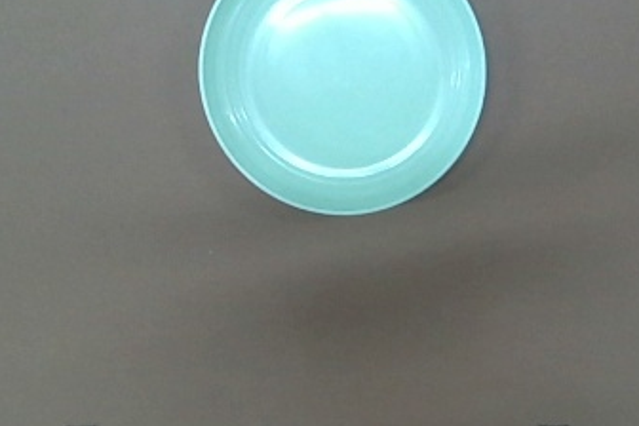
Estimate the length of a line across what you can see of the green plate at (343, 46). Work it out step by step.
Physical size ≈ 19.6 cm
Edge pixels: (200, 70), (484, 70)
Size in pixels = 484 - 200 = 284 px
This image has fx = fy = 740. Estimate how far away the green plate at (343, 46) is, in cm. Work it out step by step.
Distance from the camera = focal length · physical size / size in pixels = 740 · 19.6 / 284 = 51.1 cm
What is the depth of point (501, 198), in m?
0.55
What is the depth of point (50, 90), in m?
0.54
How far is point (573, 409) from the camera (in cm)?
57.3
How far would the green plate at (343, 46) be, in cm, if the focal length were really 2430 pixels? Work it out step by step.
Distance from the camera = focal length · physical size / size in pixels = 2430 · 19.6 / 284 = 167.7 cm
